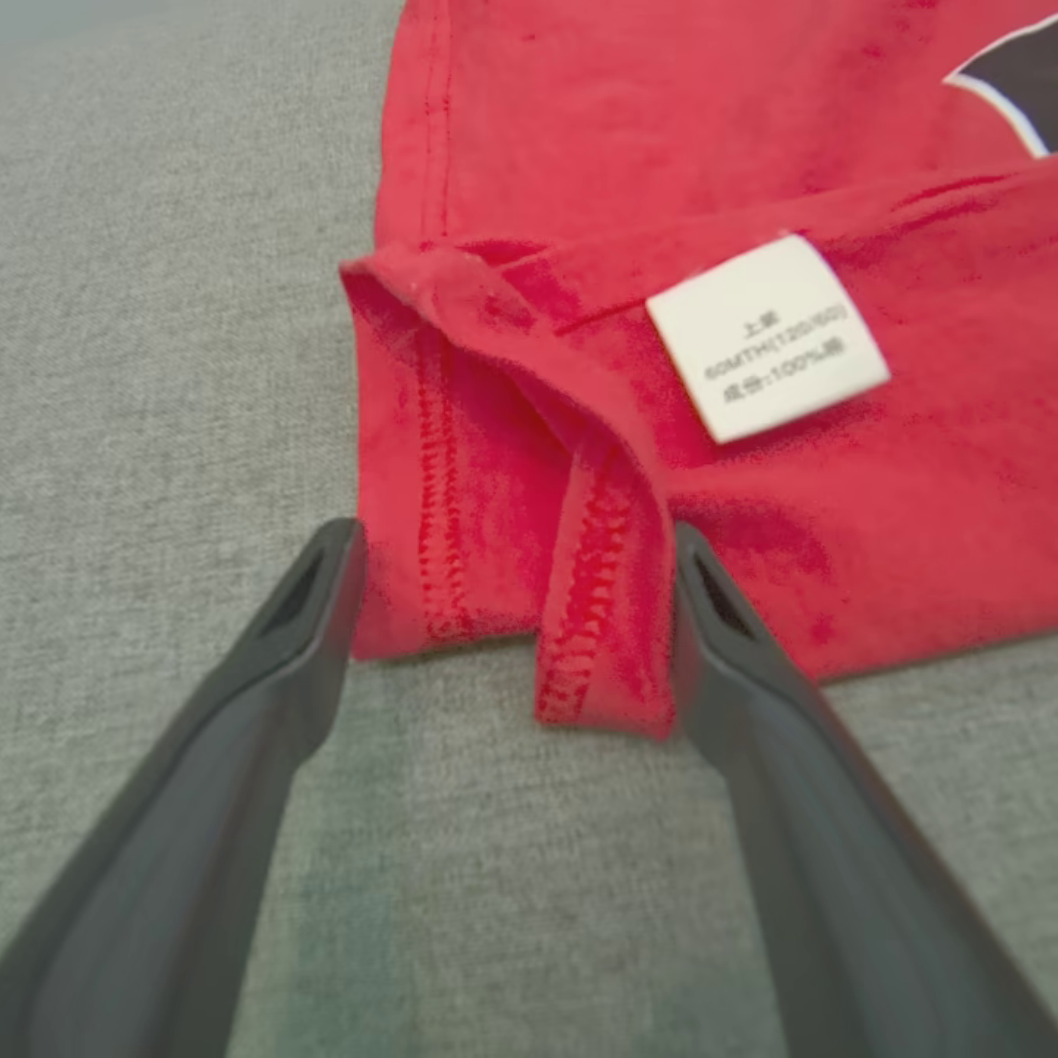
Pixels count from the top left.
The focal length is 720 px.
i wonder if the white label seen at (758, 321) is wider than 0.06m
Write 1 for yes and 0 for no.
0
